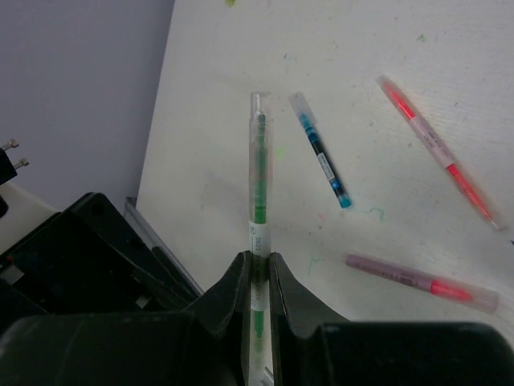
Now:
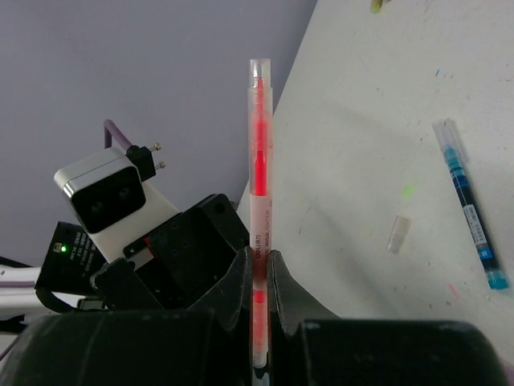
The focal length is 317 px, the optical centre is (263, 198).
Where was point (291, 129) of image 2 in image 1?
[174, 116]
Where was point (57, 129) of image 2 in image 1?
out of view
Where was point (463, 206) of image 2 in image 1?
[317, 155]
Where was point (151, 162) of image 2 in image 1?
moved
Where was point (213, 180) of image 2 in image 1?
[104, 178]
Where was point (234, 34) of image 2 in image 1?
[97, 26]
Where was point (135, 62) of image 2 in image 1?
out of view
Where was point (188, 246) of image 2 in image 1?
moved
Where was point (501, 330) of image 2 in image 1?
[351, 233]
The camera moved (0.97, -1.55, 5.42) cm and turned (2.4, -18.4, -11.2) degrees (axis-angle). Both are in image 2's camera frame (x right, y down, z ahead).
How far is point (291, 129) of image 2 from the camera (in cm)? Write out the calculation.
Same point in image 1: (174, 116)
Lens distortion: small
Corrected for the turn = (174, 116) rotated by (-2.4, 18.4, 11.2) degrees = (293, 127)
Parallax in x = 293 - 291 = 2 px, too small to triangulate
Depth ≈ 54.9 cm
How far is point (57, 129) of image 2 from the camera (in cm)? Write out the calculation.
Same point in image 1: out of view, so can't triangulate
Depth ≈ 57.2 cm
